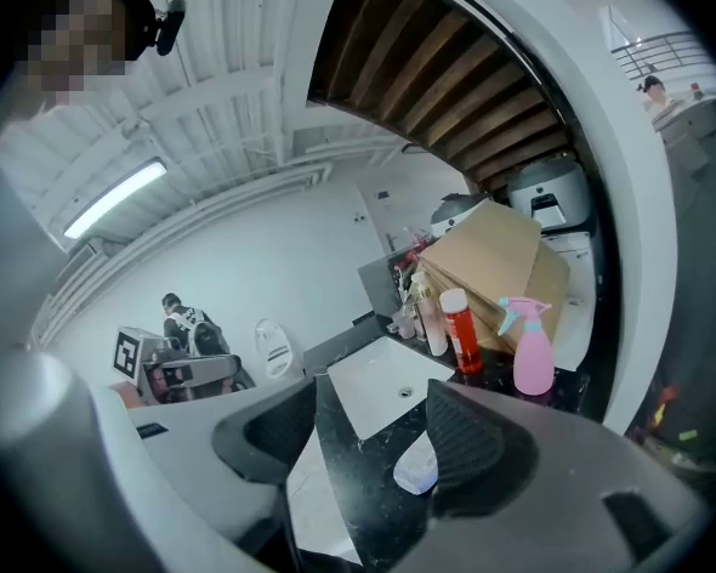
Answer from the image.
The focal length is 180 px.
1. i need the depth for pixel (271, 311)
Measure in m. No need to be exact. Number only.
2.3
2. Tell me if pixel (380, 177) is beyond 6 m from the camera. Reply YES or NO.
NO
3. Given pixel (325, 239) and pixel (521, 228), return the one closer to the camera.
pixel (521, 228)
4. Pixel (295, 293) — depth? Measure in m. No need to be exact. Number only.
2.5
